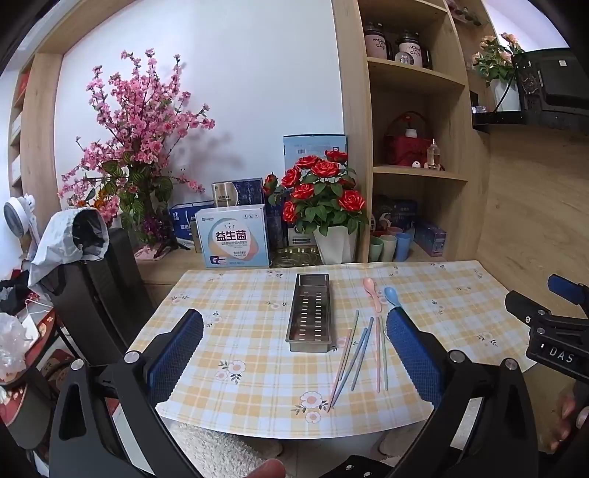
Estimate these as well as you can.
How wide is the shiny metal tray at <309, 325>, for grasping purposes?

approx. 9.7 cm

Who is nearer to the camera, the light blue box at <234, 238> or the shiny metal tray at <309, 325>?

the shiny metal tray

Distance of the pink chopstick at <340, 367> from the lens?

approx. 40.6 cm

